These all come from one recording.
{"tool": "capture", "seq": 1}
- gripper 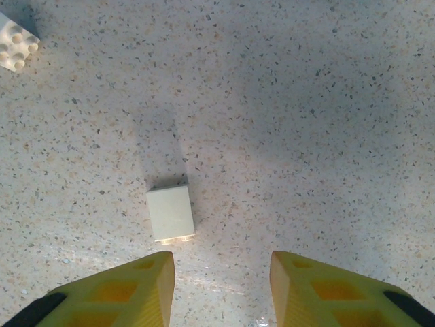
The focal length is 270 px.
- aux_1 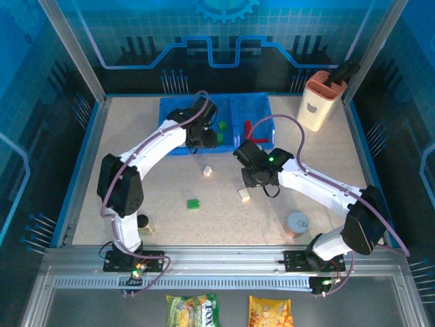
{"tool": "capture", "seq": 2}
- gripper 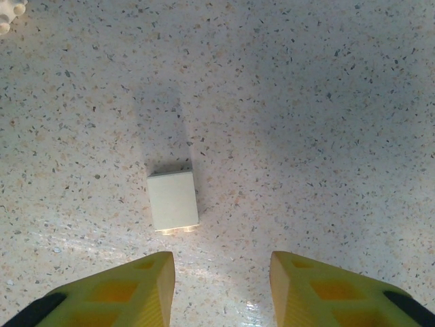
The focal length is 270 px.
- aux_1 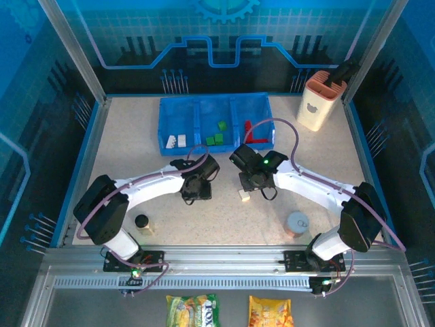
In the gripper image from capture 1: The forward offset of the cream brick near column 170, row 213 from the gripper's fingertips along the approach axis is 9.5 cm.
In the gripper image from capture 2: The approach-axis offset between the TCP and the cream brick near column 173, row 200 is 8.4 cm.
